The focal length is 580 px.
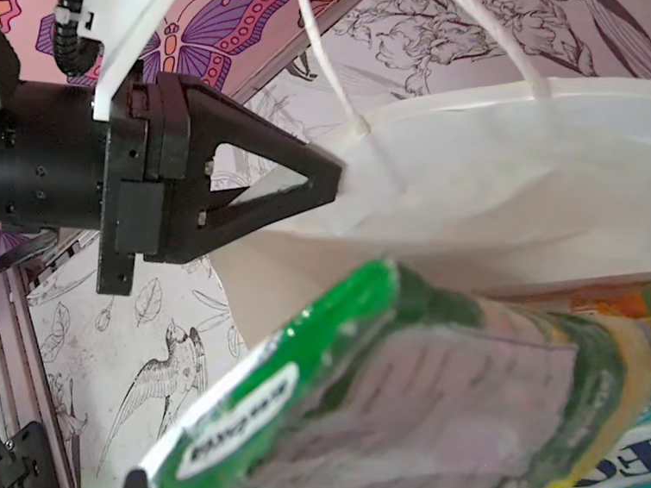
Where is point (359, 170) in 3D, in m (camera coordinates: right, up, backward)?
(0.012, 0.031, -0.267)

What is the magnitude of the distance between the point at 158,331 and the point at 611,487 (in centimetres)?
41.5

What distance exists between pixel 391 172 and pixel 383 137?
19mm

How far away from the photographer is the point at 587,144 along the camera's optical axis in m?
0.262

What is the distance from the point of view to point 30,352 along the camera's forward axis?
0.616 m

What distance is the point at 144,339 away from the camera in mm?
580

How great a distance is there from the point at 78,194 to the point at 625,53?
480mm

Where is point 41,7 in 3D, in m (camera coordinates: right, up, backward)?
(-0.274, 0.217, -0.503)

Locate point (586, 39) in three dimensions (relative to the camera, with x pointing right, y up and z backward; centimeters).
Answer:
(20.6, 16.4, -55.7)

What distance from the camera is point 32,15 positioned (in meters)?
0.503

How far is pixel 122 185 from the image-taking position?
0.617 feet

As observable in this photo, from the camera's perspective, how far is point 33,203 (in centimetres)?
20.3

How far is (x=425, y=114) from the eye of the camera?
0.818 feet

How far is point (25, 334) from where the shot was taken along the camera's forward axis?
629mm

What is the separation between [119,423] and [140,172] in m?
0.431

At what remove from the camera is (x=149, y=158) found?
19.0 centimetres

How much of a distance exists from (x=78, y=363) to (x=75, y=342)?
2.3 cm
